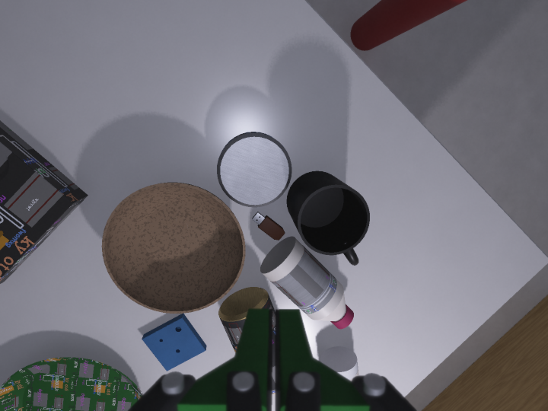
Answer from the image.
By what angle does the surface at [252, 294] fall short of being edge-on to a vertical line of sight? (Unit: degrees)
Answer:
~0°
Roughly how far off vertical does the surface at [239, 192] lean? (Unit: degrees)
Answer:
~90°
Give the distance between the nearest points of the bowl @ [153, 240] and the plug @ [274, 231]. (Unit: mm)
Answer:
~28 mm
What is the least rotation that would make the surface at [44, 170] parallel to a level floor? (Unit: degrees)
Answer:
~90°
